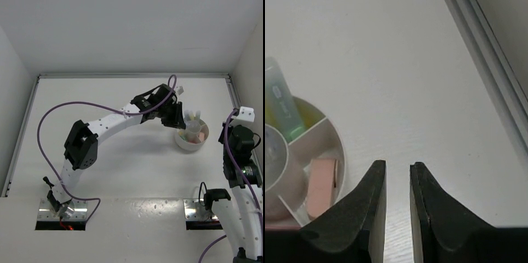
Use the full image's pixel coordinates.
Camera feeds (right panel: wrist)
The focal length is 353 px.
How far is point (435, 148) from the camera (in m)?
0.413
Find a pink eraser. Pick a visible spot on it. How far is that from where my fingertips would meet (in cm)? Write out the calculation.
Where the fingertips would meet: at (397, 168), depth ~ 14.9 cm
Pink eraser: at (321, 184), depth ~ 32.1 cm
Forward = object depth - fingertip depth = 32.1 - 14.9 = 17.2 cm
Right of the fingertips ~ -7.2 cm
Down from the fingertips ~ 4.0 cm
Total distance = sqrt(forward**2 + right**2 + down**2) = sqrt(17.2**2 + (-7.2)**2 + 4.0**2) = 19.1 cm
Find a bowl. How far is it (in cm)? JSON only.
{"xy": [336, 140], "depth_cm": 33.4}
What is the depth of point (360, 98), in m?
0.433
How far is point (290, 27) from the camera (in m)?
0.472
